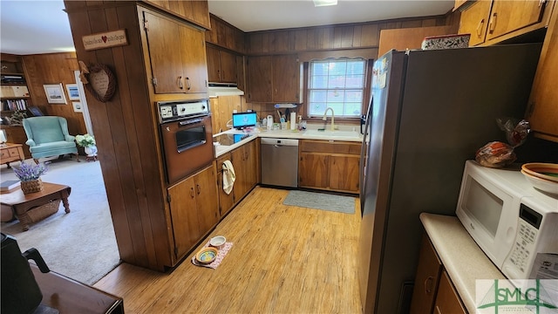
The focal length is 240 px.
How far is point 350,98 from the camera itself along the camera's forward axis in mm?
3756

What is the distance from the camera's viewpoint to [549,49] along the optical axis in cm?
97

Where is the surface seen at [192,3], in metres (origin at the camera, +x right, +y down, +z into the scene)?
(-0.72, -1.28, 1.96)

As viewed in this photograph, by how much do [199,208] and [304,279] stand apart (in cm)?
117

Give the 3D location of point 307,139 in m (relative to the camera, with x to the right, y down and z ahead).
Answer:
(0.41, -0.26, 3.39)

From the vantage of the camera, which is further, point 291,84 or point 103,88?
point 291,84

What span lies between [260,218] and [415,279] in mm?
1813

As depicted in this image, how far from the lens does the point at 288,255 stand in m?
2.25

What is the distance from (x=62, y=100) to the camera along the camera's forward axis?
5680mm

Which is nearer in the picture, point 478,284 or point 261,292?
point 478,284

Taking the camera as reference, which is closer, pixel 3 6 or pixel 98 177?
pixel 3 6

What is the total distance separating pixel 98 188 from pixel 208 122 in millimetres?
2875

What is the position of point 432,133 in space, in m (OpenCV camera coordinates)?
(0.79, -0.12, 1.21)

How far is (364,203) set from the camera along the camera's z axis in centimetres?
182

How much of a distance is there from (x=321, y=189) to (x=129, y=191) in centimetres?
251

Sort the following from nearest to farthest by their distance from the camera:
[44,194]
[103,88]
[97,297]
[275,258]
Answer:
[97,297] < [103,88] < [275,258] < [44,194]

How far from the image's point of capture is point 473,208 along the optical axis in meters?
1.12

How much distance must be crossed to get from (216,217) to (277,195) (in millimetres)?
1096

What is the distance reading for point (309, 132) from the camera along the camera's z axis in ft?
12.3

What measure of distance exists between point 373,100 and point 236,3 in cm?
194

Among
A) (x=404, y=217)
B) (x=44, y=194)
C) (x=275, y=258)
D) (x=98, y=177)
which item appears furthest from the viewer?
(x=98, y=177)

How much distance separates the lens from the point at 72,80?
18.0 ft

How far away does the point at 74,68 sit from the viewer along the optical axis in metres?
5.45
